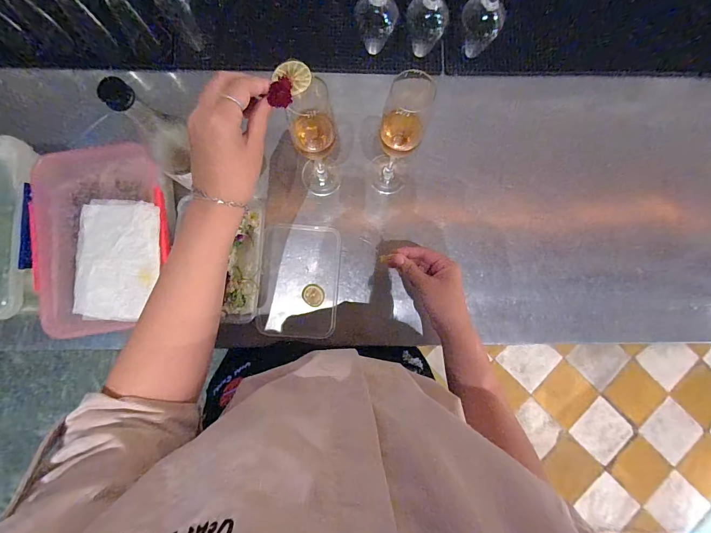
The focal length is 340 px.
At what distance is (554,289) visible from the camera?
1.813 ft

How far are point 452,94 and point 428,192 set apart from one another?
16.1cm

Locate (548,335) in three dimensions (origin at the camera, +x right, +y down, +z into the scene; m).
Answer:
(0.310, 0.111, 0.545)

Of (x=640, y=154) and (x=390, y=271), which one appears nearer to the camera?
(x=390, y=271)

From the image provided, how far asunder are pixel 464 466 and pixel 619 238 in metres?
0.512

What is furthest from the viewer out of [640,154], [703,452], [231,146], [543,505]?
[703,452]

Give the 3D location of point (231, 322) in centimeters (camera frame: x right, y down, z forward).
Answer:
(-17.7, 8.0, 48.5)

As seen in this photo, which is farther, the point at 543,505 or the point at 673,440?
the point at 673,440

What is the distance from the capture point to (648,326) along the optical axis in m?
0.546

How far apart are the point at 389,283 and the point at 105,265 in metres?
0.396

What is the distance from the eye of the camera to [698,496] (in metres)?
1.179

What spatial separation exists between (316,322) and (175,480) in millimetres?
337

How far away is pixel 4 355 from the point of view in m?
1.178

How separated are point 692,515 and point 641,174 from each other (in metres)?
1.368

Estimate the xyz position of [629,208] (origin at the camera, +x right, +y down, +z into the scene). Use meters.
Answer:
(0.457, -0.097, 0.565)

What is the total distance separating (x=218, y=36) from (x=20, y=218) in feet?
1.358

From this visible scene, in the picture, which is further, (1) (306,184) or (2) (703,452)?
(2) (703,452)

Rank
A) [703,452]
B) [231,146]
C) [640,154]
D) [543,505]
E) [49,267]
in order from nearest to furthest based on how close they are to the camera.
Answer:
[543,505] < [231,146] < [49,267] < [640,154] < [703,452]

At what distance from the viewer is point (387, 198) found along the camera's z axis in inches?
22.11

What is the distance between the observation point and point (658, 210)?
571 millimetres

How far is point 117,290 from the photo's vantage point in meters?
0.443

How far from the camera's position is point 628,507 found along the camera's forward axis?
1200mm

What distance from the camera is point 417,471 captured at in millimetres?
223
